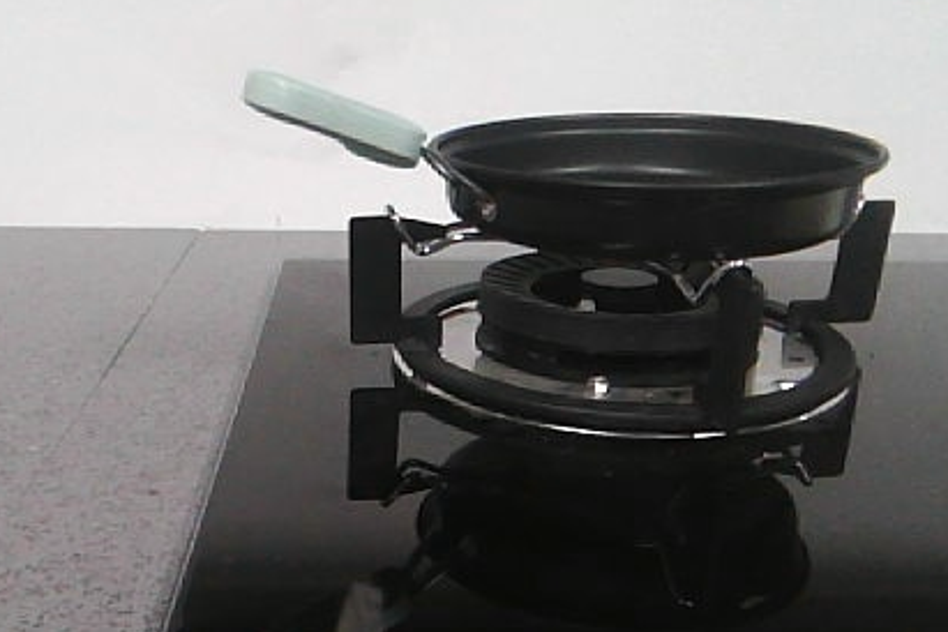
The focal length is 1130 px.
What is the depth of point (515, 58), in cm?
67.2
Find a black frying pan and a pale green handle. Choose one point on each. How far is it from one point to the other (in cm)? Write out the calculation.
Black frying pan: at (531, 194), depth ~ 36.4 cm
Pale green handle: at (367, 130), depth ~ 36.5 cm
Gap in the image plane ~ 5.7 cm
Depth gap = 36.5 - 36.4 = 0.1 cm
Distance = sqrt(gap in the image plane**2 + depth gap**2) = sqrt(5.7**2 + 0.1**2) = 5.7 cm
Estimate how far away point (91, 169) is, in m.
0.707
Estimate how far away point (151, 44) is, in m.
0.674
